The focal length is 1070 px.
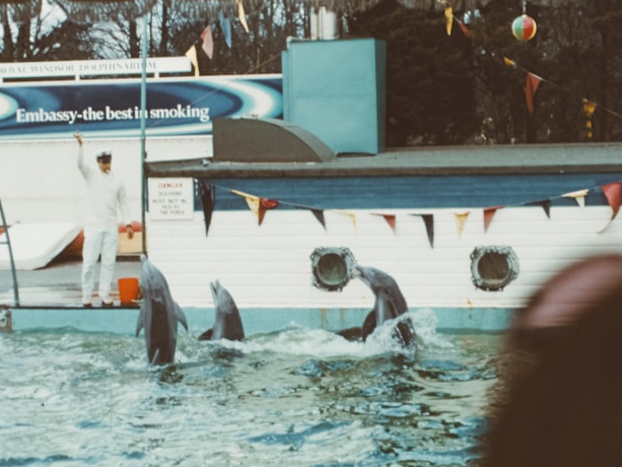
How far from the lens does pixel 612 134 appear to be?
73.1ft

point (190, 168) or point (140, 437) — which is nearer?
point (140, 437)

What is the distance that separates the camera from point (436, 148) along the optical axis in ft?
58.2

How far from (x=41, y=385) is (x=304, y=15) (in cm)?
1912

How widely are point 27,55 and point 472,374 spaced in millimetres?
26533

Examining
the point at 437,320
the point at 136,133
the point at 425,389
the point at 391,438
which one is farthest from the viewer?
the point at 136,133

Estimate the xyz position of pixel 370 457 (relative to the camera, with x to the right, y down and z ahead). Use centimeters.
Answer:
(48, 178, 856)

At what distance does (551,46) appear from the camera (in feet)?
76.0

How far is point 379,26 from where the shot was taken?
22.8m

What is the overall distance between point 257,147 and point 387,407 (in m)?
4.34

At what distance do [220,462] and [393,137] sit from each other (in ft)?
51.0

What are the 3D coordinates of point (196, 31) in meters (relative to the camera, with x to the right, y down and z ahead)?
(-3.62, -6.36, 33.40)

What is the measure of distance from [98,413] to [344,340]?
3493 mm

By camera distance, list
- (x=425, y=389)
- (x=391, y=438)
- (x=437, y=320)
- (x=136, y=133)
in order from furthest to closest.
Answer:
(x=136, y=133) > (x=437, y=320) > (x=425, y=389) > (x=391, y=438)

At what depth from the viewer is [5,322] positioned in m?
13.8

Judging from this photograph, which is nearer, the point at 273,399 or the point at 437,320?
the point at 273,399

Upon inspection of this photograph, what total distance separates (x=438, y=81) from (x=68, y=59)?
1525 cm

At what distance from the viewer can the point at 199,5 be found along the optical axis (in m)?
6.08

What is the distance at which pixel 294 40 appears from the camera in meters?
15.1

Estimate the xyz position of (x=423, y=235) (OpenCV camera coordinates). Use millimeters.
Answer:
(1331, 17, 12633)

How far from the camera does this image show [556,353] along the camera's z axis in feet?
2.87

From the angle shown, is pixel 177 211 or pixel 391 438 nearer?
pixel 391 438

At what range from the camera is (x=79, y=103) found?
67.8ft
